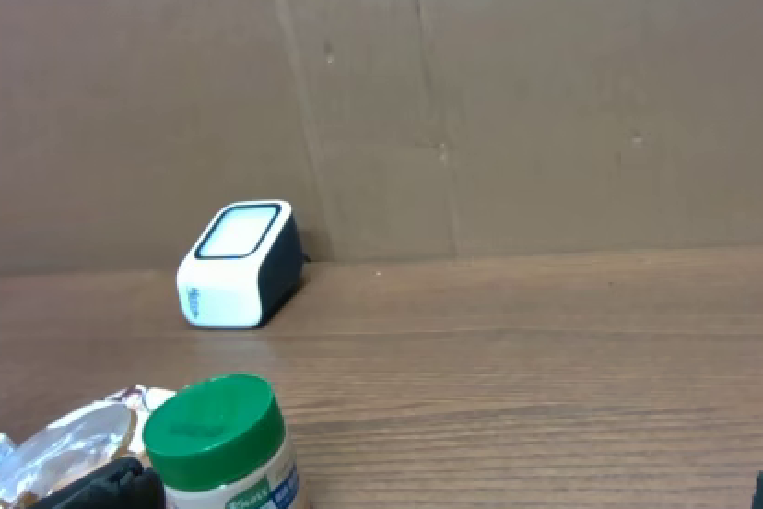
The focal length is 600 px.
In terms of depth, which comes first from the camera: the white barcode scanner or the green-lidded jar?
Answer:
The green-lidded jar.
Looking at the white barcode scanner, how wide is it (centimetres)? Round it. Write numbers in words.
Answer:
Eleven centimetres.
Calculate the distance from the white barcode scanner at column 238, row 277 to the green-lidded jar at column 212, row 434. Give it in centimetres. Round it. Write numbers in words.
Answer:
Twenty-nine centimetres.
